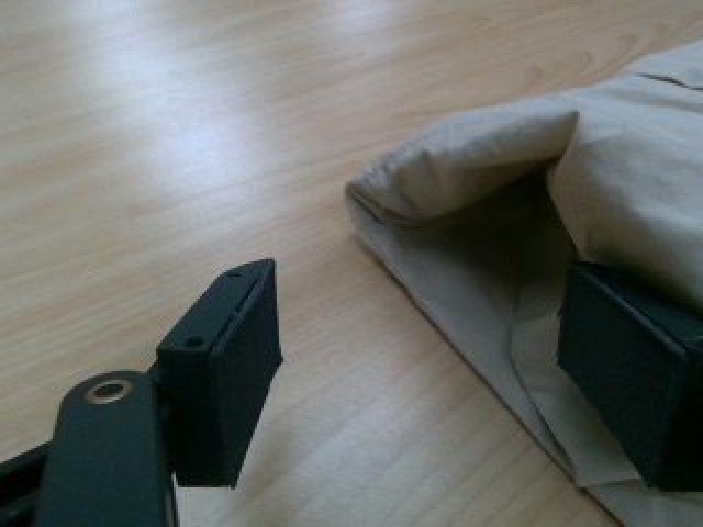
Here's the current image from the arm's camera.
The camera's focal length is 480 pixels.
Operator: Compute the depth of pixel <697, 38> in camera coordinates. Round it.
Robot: 11 in.
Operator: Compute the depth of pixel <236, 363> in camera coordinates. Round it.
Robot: 3 in.
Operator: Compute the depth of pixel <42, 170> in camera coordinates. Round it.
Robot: 7 in.
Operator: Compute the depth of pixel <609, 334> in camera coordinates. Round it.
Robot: 3 in.
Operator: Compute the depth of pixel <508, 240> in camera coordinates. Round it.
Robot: 6 in.
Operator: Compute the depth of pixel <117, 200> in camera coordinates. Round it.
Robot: 7 in.
